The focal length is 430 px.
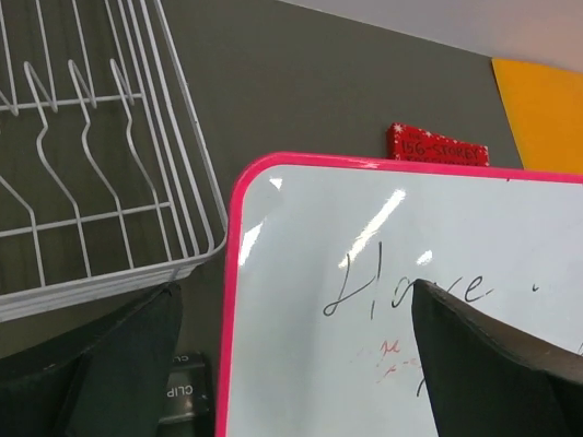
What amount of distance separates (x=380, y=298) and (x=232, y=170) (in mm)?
230

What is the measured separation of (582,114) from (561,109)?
0.04m

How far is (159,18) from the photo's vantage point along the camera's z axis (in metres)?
0.46

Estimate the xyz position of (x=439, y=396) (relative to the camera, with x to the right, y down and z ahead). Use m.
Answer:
(0.042, 0.050, 0.117)

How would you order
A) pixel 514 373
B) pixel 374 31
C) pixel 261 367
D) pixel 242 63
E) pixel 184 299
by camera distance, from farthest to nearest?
pixel 374 31 > pixel 242 63 > pixel 184 299 > pixel 261 367 > pixel 514 373

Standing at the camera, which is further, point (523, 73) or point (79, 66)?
point (523, 73)

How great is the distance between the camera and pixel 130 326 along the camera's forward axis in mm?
105

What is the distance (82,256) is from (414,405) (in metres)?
0.28

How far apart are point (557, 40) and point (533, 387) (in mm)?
726

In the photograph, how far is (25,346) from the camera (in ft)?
1.01

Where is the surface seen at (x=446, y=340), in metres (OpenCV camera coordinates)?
(0.042, 0.033, 0.112)

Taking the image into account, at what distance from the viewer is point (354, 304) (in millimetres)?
239

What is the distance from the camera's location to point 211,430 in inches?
12.49

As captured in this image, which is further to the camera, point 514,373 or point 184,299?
point 184,299

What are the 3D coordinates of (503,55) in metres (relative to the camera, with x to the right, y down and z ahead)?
(0.323, -0.248, 0.654)

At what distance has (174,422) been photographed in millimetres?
309

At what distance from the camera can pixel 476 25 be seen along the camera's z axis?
59.7cm

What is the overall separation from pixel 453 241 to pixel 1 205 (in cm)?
33.8

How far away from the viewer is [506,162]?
1.885 ft

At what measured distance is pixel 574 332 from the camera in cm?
31.4

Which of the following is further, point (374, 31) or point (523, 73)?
point (523, 73)

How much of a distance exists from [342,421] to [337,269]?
0.10 meters

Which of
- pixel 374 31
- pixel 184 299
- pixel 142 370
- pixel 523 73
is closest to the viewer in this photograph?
pixel 142 370
